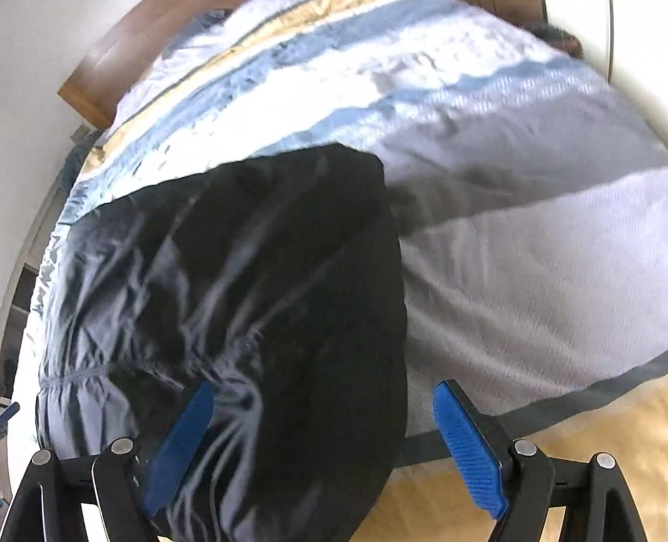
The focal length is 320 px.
Question: The duvet at (547, 254) vs pixel (534, 407): is the first one farther from the camera?
(1) Yes (2) No
Answer: (1)

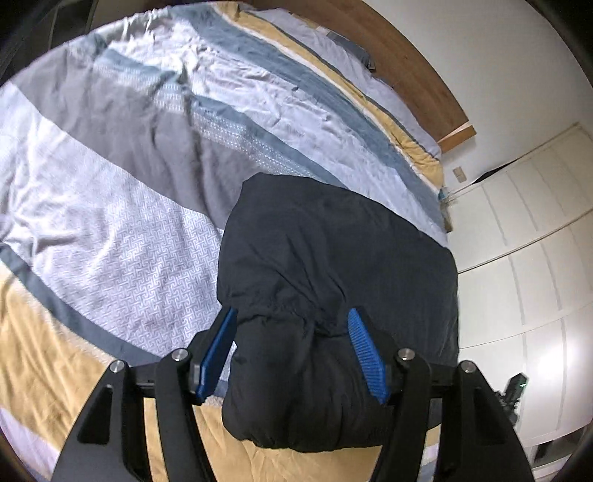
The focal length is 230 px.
Question: Pixel (461, 223) vs the striped duvet at (122, 230): is the first one farther from the camera?
(1) Yes (2) No
Answer: (1)

